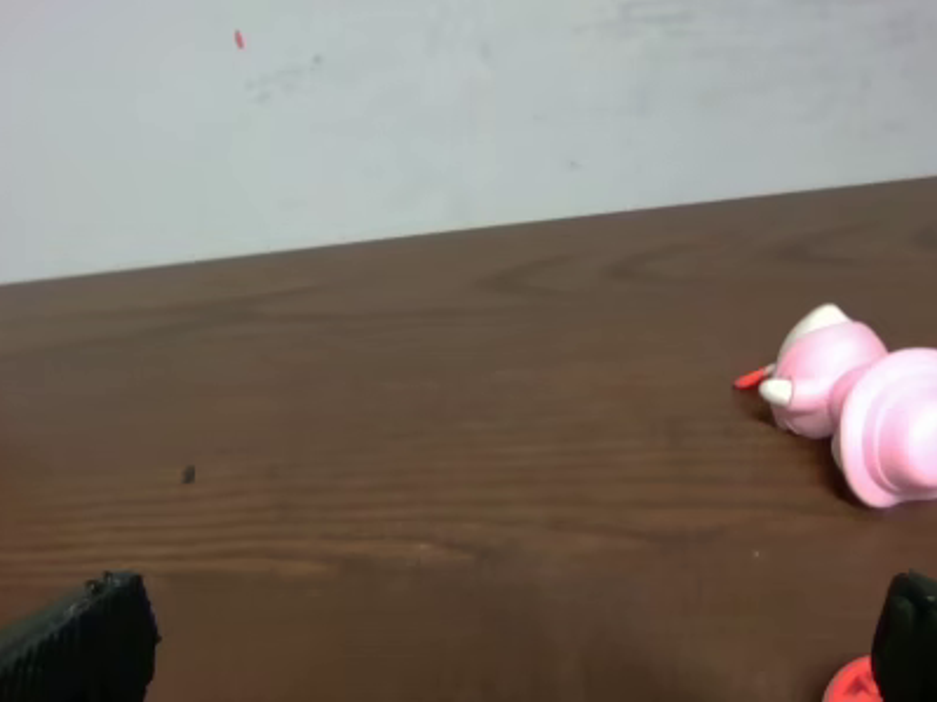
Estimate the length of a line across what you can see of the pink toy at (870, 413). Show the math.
True span ≈ 5.6 cm
Edge pixels: (833, 455), (928, 351)
Span in the image = √((928 - 833)² + (455 - 351)²) = 141 px
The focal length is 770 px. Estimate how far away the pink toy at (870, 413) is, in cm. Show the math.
Distance from the camera = focal length · true span / span in the image = 770 · 5.6 / 141 = 30.6 cm
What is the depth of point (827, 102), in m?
0.556
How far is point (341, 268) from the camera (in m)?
0.593
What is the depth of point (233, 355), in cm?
50.3
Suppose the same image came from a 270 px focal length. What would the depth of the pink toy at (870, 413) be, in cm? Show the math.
Distance from the camera = focal length · true span / span in the image = 270 · 5.6 / 141 = 10.7 cm
